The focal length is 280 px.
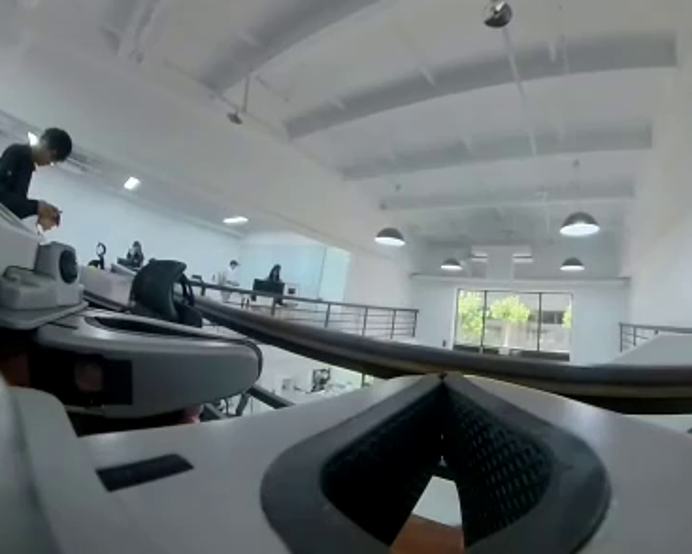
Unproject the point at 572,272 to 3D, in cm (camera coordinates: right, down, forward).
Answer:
(427.9, 2.5, 437.5)

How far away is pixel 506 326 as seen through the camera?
5.13 m

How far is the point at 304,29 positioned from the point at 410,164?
273.7 centimetres

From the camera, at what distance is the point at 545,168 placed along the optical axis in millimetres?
3412

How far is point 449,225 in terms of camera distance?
18.017 feet

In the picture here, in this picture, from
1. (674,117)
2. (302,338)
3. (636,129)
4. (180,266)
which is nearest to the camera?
(302,338)

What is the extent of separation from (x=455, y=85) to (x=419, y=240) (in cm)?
382.6

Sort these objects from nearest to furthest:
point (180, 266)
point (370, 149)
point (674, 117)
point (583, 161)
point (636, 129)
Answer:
point (180, 266) → point (674, 117) → point (636, 129) → point (583, 161) → point (370, 149)

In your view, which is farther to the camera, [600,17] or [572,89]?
[572,89]

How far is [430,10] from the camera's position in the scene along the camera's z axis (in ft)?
6.09

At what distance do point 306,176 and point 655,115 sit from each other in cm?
549.7

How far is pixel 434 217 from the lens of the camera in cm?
560.9

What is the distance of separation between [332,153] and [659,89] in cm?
492.7

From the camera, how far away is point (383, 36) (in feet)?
7.64

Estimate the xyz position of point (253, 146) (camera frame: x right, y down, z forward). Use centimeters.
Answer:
(-159.0, -204.9, 453.0)

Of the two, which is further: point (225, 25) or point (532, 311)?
point (532, 311)

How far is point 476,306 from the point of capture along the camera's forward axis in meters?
5.54

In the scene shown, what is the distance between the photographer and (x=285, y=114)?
416.4 cm

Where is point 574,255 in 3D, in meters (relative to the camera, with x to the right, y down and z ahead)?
(4.335, -0.318, 4.349)

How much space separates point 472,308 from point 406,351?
5.64 metres

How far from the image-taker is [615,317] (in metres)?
3.81

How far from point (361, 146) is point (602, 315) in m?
5.47

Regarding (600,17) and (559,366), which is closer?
(559,366)
